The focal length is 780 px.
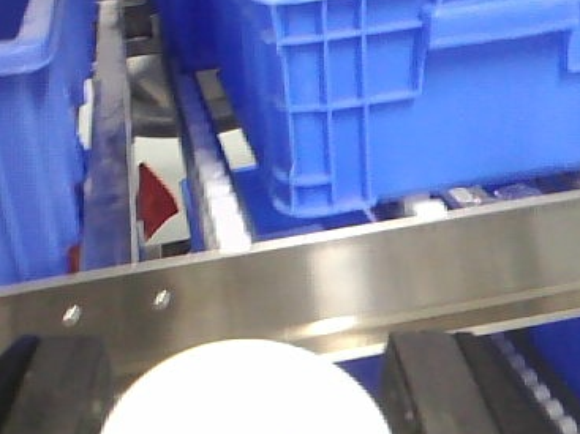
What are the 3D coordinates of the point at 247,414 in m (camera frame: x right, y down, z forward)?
(-0.008, 0.035, 0.140)

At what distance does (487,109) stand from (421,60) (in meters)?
0.074

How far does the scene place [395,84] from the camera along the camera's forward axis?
0.550 m

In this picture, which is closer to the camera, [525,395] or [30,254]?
[525,395]

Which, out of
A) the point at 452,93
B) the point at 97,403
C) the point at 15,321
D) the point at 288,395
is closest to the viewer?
the point at 97,403

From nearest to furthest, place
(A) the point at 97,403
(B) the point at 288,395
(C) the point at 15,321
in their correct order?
(A) the point at 97,403, (B) the point at 288,395, (C) the point at 15,321

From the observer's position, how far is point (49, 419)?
0.094 metres

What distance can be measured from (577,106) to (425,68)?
12.7 centimetres

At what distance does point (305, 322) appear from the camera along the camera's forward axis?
0.526 metres

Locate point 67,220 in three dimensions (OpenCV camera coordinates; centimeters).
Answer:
(-15.0, 0.2, 51.5)

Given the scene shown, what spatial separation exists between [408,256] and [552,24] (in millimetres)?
186

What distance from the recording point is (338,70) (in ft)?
1.751

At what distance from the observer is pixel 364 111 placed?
550 millimetres

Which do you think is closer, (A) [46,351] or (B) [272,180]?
(A) [46,351]

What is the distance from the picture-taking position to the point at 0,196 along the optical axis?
46.4 centimetres

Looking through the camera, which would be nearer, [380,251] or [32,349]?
[32,349]

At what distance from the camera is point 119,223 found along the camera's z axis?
552 mm

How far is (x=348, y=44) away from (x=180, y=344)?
9.02 inches

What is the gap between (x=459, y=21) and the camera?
51.5cm

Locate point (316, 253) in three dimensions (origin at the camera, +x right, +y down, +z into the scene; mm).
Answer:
(17, 23, 509)

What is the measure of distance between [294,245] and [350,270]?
0.042 meters

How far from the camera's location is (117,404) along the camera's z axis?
0.395ft

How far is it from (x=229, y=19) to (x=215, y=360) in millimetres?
617
